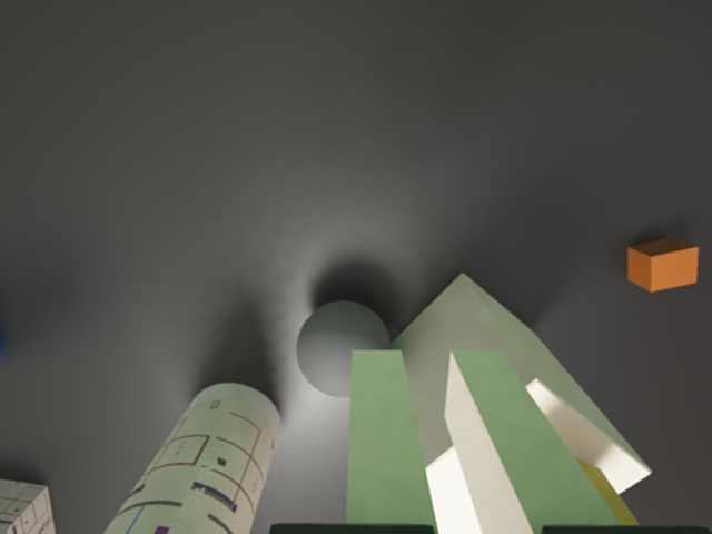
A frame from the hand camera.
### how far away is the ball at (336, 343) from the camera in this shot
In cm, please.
17.3 centimetres

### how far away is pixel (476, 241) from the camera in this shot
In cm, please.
20.2 centimetres

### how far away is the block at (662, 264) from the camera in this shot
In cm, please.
18.4 centimetres

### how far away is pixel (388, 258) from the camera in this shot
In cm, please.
20.7 centimetres

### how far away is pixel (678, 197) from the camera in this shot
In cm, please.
19.0 centimetres

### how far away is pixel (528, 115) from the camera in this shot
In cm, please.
17.9 centimetres

